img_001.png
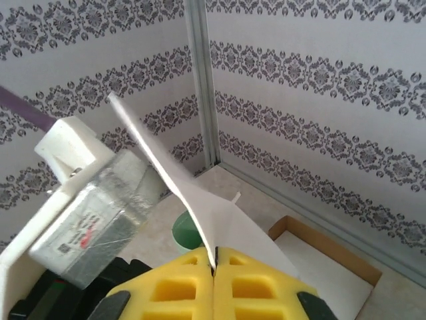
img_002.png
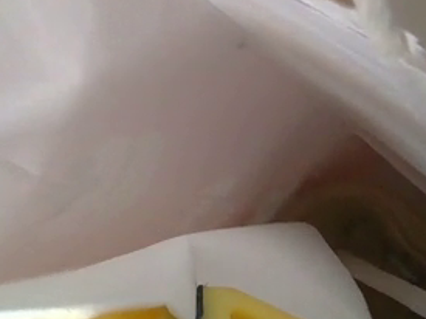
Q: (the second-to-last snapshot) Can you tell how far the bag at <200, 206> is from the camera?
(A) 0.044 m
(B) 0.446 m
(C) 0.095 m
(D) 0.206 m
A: (C)
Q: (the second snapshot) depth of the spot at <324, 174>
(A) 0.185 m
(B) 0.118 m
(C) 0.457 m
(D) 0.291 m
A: (D)
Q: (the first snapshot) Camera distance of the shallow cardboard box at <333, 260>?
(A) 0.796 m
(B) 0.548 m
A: (B)
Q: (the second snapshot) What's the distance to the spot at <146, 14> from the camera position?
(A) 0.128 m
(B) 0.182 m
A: (A)
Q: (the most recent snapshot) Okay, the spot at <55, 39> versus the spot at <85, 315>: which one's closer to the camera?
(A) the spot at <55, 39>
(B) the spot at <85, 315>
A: (B)
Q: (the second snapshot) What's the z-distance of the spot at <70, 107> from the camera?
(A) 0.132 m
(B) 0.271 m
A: (A)
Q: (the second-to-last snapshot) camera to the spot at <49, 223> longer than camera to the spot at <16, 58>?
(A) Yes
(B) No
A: (B)
